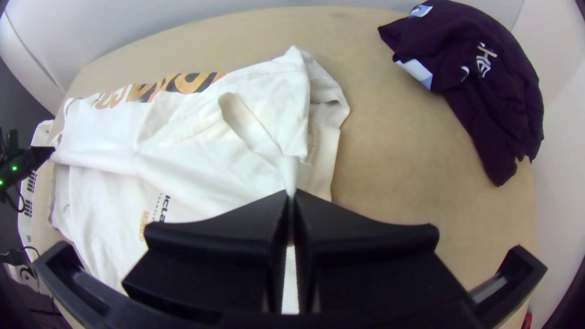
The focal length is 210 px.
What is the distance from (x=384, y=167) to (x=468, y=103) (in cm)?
14.3

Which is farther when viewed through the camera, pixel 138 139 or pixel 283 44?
pixel 283 44

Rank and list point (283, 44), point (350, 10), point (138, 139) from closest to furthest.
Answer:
point (138, 139) → point (283, 44) → point (350, 10)

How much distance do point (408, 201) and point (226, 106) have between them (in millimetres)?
205

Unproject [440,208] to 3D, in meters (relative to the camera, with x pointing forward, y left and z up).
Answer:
(0.170, -0.154, -0.072)

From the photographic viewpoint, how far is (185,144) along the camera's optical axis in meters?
0.19

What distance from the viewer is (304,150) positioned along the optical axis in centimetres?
18.8

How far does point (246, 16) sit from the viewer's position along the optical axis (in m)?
0.35

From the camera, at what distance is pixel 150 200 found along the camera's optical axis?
0.19 m

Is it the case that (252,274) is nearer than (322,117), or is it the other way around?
(252,274)

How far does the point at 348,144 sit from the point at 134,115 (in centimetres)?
28.3

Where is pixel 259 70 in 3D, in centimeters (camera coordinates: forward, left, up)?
(21.6, 3.7, 7.5)

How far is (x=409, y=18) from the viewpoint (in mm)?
219

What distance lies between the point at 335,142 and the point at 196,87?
17.7cm

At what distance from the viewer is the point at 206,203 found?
16.7 centimetres

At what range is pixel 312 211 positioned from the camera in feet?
0.22

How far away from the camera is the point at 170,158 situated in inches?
7.44

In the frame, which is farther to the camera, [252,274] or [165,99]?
[165,99]

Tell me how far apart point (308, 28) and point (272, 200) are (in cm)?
30.7

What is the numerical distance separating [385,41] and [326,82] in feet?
0.48

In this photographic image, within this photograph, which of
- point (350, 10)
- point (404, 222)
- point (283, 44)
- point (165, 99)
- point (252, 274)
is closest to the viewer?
point (252, 274)

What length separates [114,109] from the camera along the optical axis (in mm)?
248

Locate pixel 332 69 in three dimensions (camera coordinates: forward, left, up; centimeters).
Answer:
(26.2, -5.2, 9.3)
